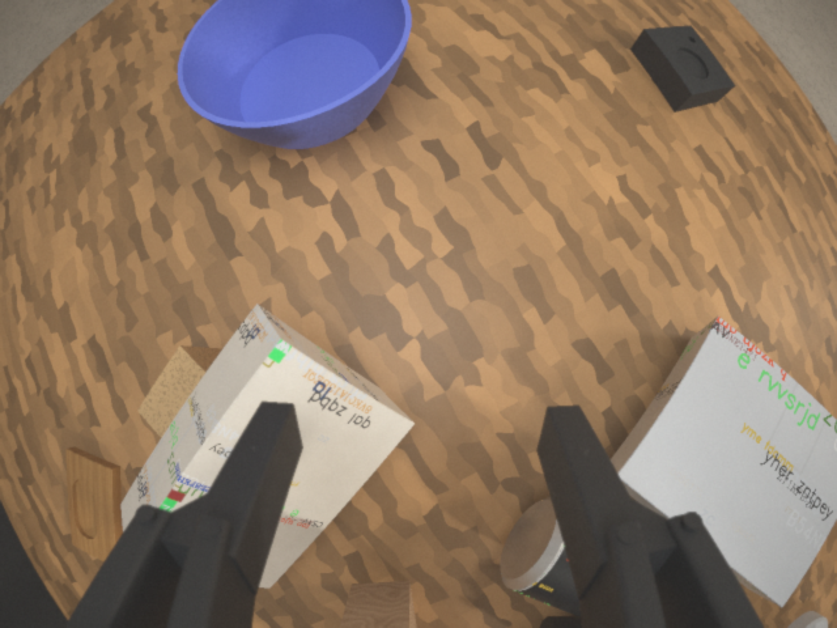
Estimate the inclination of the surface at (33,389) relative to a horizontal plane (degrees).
0°.
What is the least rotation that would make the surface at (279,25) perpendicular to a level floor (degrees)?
21°.
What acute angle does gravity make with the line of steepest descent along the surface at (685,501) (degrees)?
69°.
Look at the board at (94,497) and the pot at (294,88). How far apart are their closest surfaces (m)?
0.211 m.
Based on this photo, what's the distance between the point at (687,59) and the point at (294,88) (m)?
0.278 m.
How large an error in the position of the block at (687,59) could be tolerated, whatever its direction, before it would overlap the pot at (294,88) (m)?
0.175 m.
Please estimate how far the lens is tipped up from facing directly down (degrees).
6°.
